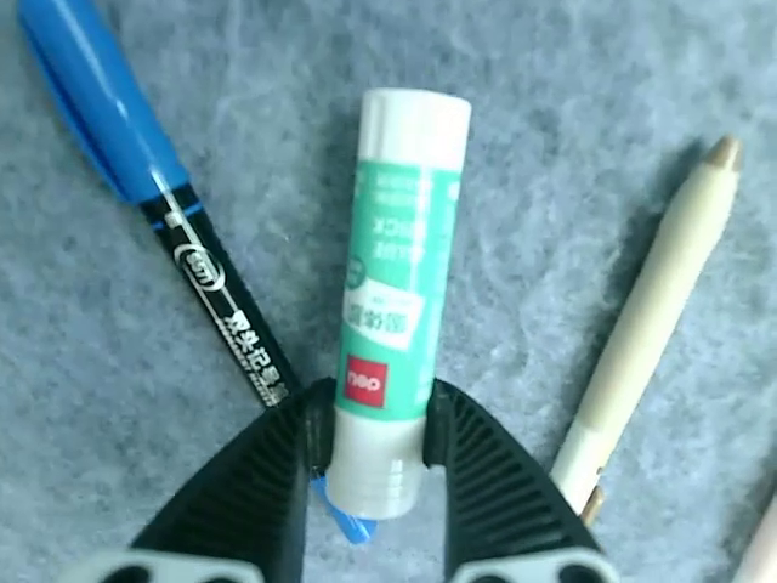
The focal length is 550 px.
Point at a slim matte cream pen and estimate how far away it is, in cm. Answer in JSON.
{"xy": [657, 328], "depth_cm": 11.6}
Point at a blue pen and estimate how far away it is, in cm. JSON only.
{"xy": [146, 182], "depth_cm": 10.3}
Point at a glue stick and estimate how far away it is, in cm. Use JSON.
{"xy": [401, 279], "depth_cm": 9.6}
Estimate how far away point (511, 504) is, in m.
0.089
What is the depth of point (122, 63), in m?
0.099
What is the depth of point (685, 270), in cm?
11.0
